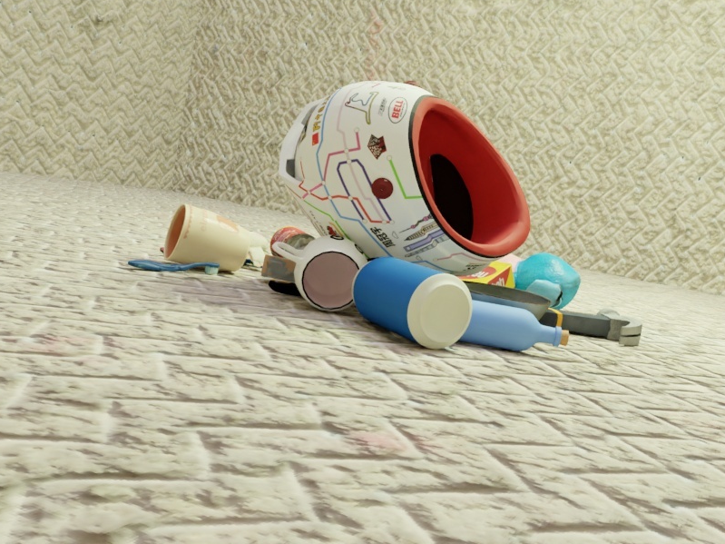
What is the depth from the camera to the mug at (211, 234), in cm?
119.7
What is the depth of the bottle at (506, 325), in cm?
93.2
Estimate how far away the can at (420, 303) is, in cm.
90.8
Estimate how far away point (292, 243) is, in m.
1.35
